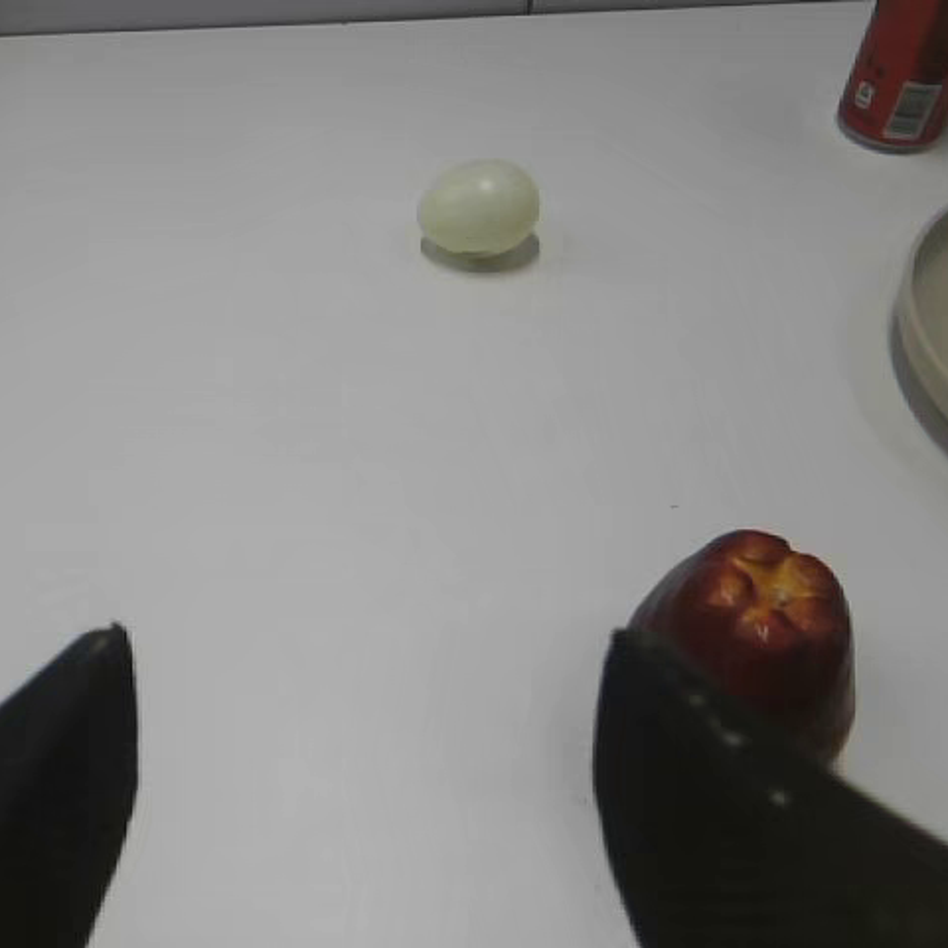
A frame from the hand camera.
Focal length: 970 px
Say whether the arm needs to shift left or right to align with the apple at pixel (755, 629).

right

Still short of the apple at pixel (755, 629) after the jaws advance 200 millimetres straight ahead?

no

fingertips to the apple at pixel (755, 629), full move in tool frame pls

114 millimetres to the right; 75 millimetres down; 144 millimetres forward

